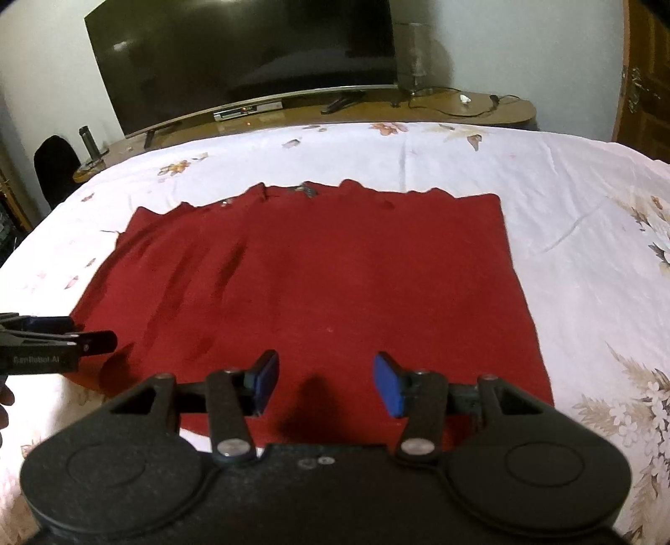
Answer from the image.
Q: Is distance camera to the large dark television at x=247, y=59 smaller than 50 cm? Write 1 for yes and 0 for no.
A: 0
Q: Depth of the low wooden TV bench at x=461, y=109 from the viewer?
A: ~76.1 cm
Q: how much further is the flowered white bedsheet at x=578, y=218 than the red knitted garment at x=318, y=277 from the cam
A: ~3.6 cm
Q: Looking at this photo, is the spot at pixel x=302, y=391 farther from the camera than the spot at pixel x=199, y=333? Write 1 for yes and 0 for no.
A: 0
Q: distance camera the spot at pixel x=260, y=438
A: ~16.5 cm
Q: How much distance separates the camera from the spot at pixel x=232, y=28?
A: ~71.7 cm
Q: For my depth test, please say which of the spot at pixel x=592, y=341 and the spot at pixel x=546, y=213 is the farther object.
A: the spot at pixel x=546, y=213
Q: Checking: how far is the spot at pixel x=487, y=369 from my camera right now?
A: ~17.2 cm
